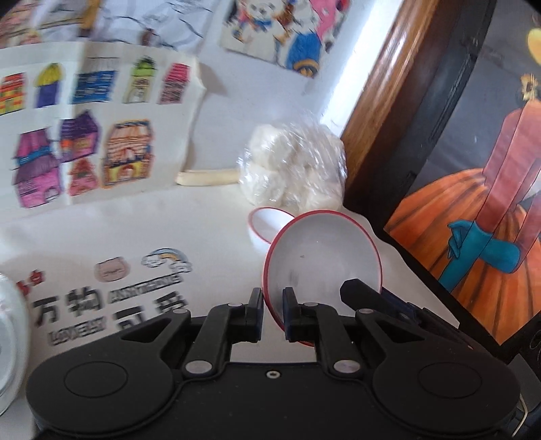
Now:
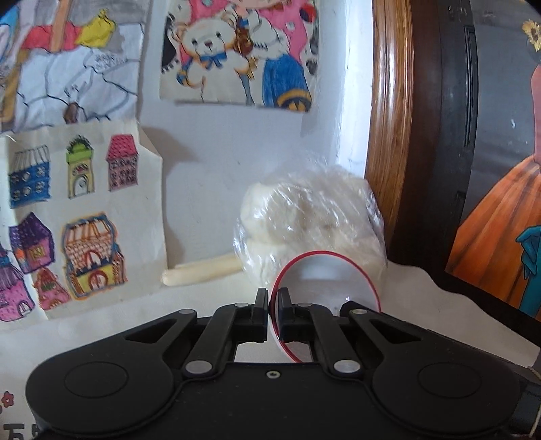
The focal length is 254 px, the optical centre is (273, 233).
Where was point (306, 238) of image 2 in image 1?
[292, 169]
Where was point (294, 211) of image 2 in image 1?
[290, 150]
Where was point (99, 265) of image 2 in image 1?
[131, 160]
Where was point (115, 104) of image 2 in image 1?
[181, 39]
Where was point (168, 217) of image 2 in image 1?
[194, 132]
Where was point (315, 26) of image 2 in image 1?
[344, 16]
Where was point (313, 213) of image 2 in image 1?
[302, 154]
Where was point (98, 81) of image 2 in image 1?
[175, 18]
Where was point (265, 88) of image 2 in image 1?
[289, 54]
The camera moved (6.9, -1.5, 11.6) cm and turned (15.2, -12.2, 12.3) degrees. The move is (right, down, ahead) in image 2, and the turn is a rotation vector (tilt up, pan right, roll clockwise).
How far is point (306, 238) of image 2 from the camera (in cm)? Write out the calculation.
Match in image 1: (292, 169)
Lens distortion: small
With the camera's turn undone = (292, 169) rotated by (-15.2, 12.2, -12.3) degrees = (339, 228)
Shift in x = 339 - 306 = 33 px
Pixels from centre = 339 - 273 = 66 px
Depth = (focal length * move right - pixels from centre * move ahead) / shift = (254 * 6.9 - 66 * 11.6) / 33 = (1752.6 - 765.6) / 33 = 987 / 33 = 29.9 cm
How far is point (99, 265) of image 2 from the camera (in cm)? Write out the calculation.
Match in image 1: (131, 160)
Lens distortion: too large to triangulate
Depth ≈ 25.6 cm
